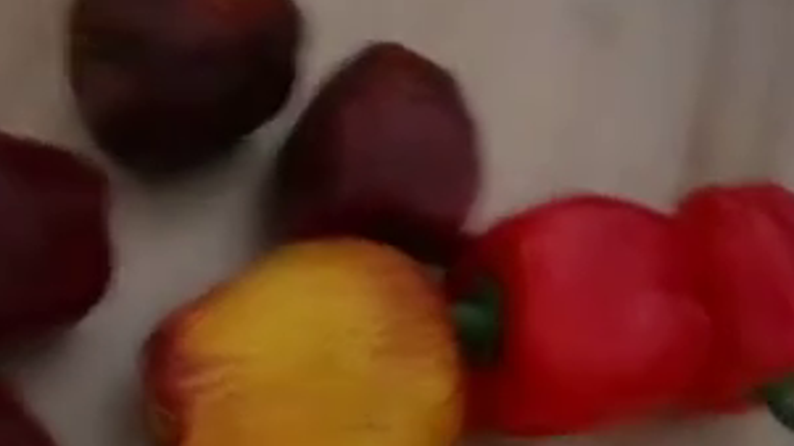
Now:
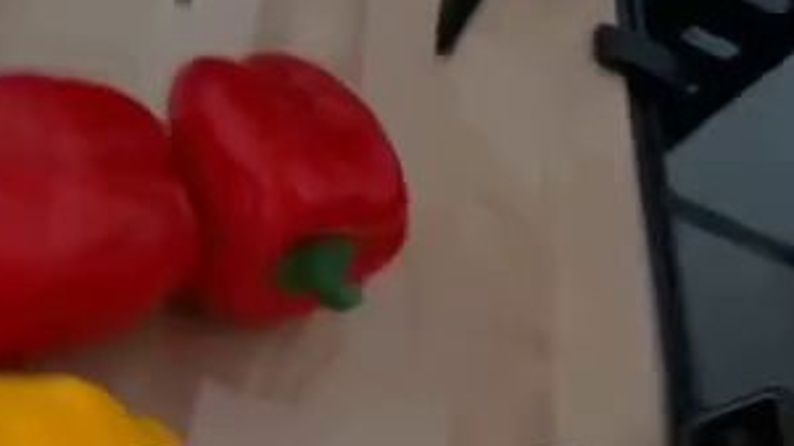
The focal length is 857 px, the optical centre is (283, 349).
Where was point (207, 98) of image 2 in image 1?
[729, 232]
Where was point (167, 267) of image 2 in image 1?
[683, 380]
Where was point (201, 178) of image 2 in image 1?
[714, 302]
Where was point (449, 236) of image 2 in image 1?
out of view
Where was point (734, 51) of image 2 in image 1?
out of view
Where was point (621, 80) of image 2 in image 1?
out of view
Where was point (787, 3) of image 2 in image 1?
out of view
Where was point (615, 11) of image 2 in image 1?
out of view
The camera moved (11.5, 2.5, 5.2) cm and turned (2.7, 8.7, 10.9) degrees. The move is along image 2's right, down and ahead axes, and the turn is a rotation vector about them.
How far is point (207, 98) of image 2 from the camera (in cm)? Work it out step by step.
In image 1: (729, 232)
Lens distortion: small
Without the rotation = (729, 232) rotated by (-2.7, -8.7, -10.9) degrees = (549, 214)
Parallax in x = 549 − 207 = 342 px
Pixels from centre = 549 − 283 = 266 px
Depth = (focal length × move right − pixels from centre × move ahead) ÷ parallax = (857 × 11.5 − 266 × 5.2) ÷ 342 = (9855.5 − 1383.2) ÷ 342 = 8472.3 ÷ 342 = 24.8 cm
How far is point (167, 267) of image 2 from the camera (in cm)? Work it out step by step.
In image 1: (683, 380)
Lens distortion: small
Without the rotation = (683, 380) rotated by (-2.7, -8.7, -10.9) degrees = (537, 357)
Parallax in x = 537 − 167 = 370 px
Pixels from centre = 537 − 283 = 254 px
Depth = (focal length × move right − pixels from centre × move ahead) ÷ parallax = (857 × 11.5 − 254 × 5.2) ÷ 370 = (9855.5 − 1320.8) ÷ 370 = 8534.7 ÷ 370 = 23.1 cm
